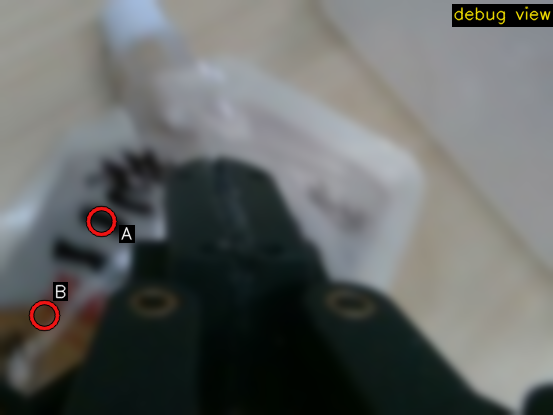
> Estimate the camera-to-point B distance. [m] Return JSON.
{"result_m": 0.125}
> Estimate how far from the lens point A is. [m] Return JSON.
{"result_m": 0.140}
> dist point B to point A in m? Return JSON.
{"result_m": 0.027}
